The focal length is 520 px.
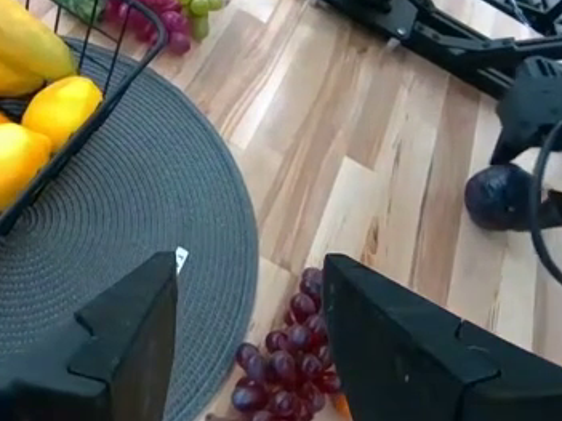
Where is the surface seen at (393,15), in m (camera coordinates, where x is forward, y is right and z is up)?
(0.599, 0.125, 0.222)

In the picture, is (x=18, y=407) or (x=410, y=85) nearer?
(x=18, y=407)

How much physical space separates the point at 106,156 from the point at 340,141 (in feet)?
0.74

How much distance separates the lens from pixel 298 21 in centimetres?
56.5

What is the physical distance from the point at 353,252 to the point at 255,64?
0.678 feet

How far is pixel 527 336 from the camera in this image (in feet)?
1.62

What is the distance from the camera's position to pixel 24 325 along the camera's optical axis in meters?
0.32

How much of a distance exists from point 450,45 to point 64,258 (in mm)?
487

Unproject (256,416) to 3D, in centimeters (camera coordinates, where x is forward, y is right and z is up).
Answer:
(32.8, -1.6, -12.8)

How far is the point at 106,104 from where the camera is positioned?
33.1cm

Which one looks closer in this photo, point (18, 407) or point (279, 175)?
point (18, 407)

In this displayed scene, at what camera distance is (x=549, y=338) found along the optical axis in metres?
0.50

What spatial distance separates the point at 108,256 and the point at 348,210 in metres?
0.22

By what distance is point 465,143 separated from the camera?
0.58 m

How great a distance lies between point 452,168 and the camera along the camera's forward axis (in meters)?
0.55

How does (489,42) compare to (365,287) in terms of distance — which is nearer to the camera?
(365,287)

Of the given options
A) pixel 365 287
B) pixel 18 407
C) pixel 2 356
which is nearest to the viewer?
pixel 18 407

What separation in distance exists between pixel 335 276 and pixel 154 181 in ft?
1.07

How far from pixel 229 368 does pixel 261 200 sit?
0.467ft

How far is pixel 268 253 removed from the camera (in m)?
0.42

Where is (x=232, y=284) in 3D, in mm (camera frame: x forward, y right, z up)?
(397, -38, -56)

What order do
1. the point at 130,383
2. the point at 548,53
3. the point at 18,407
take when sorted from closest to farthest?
1. the point at 18,407
2. the point at 130,383
3. the point at 548,53

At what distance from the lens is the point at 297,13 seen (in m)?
0.57
